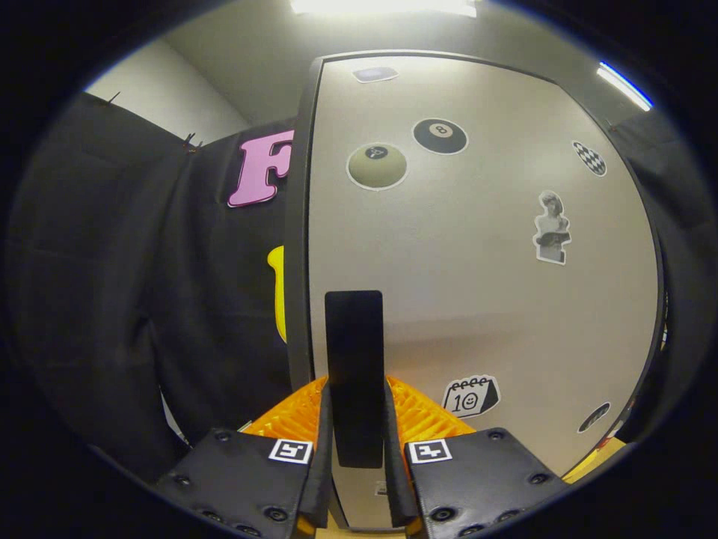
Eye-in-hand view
closer: the spot at pixel (472, 199) or the handle at (354, 352): the handle at (354, 352)
dist the handle at (354, 352) to the spot at pixel (227, 289): 26.6 inches
the spot at pixel (346, 249) depth: 6.4 inches
distance between the shoe cabinet door at (476, 284) and the spot at pixel (346, 249): 3.6 inches
the shoe cabinet door at (476, 284) depth: 5.8 inches
the spot at pixel (252, 304) depth: 25.3 inches
the spot at pixel (351, 183) range from camera: 6.7 inches
